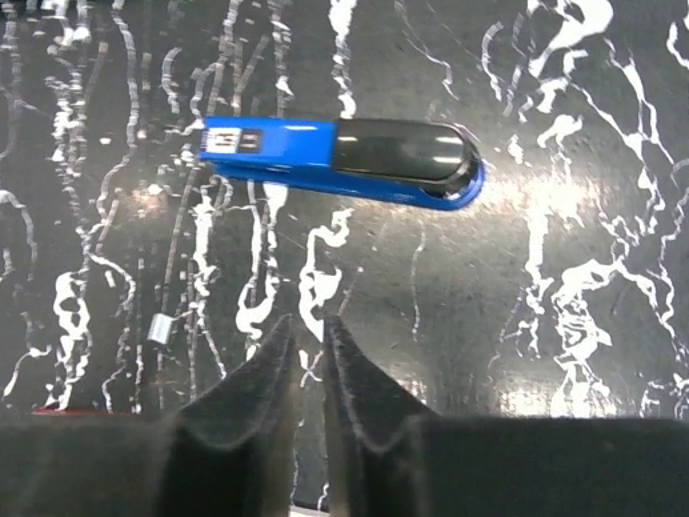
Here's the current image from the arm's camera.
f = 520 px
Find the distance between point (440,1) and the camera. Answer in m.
0.287

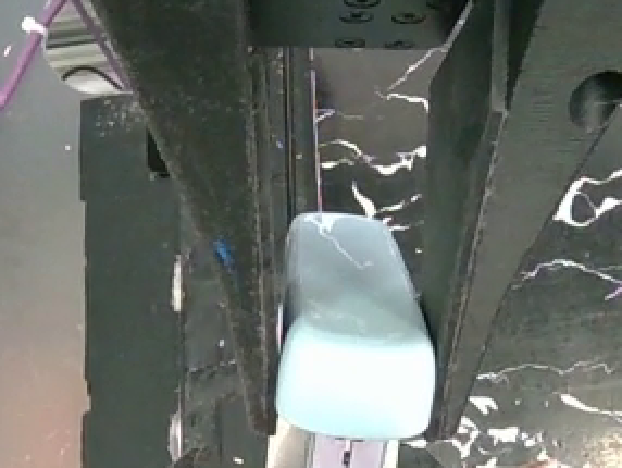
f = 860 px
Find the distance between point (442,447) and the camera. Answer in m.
0.422

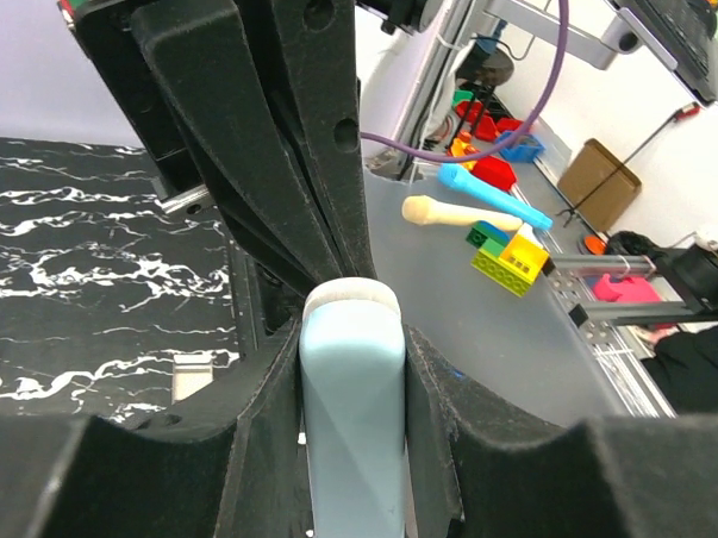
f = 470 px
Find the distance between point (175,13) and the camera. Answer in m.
0.096

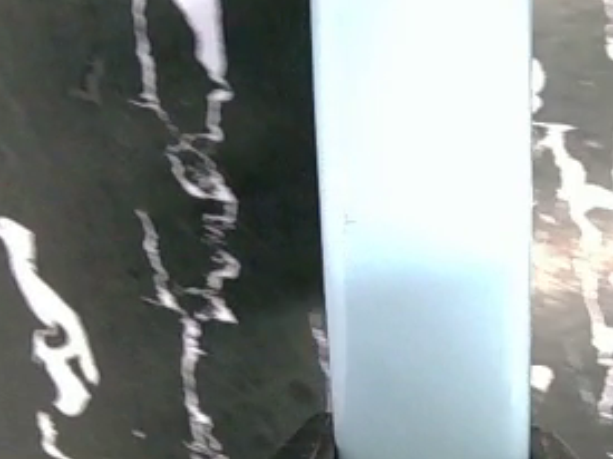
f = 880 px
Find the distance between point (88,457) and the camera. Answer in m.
0.238

